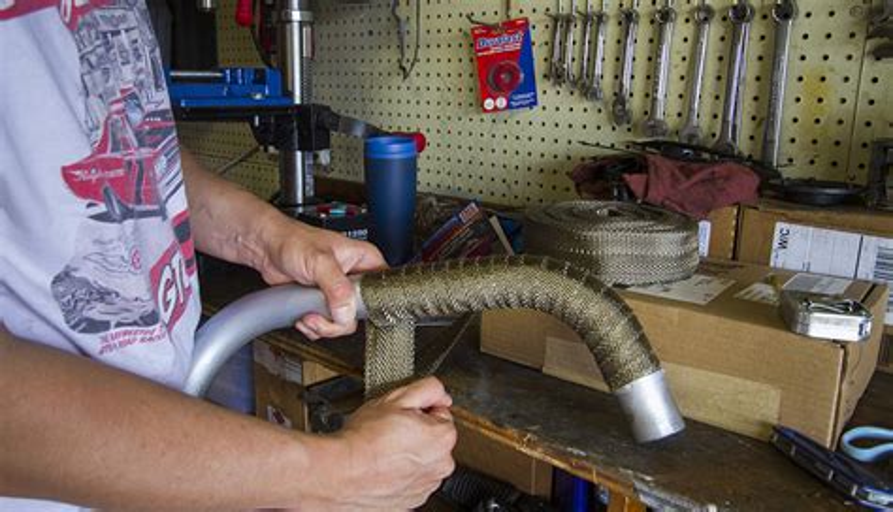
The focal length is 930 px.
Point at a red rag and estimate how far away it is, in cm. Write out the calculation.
Position in the image: (694, 185)
Edges: (624, 179), (758, 187)
Size in pixels = sqrt((758 - 624)^2 + (187 - 179)^2) = 134 px
True size: about 15.2 cm
Distance from the camera = focal length * true size / size in pixels = 930 * 15.2 / 134 = 105.5 cm
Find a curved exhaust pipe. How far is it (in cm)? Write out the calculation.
Position in the image: (471, 298)
Edges: (223, 309), (649, 343)
Size in pixels = sqrt((649 - 223)^2 + (343 - 309)^2) = 427 px
True size: about 38.1 cm
Distance from the camera = focal length * true size / size in pixels = 930 * 38.1 / 427 = 83.0 cm
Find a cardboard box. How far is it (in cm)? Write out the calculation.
Position in the image: (718, 352)
Edges: (485, 326), (873, 371)
Size in pixels = sqrt((873 - 485)^2 + (371 - 326)^2) = 391 px
True size: about 36.1 cm
Distance from the camera = focal length * true size / size in pixels = 930 * 36.1 / 391 = 85.9 cm
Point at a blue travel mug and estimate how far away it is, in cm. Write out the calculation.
Position in the image: (390, 194)
Edges: (389, 136), (394, 264)
Size in pixels = sqrt((394 - 389)^2 + (264 - 136)^2) = 128 px
True size: about 17.9 cm
Distance from the camera = focal length * true size / size in pixels = 930 * 17.9 / 128 = 130.1 cm
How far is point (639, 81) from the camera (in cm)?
125.9
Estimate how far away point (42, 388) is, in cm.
61.5
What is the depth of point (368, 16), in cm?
161.5
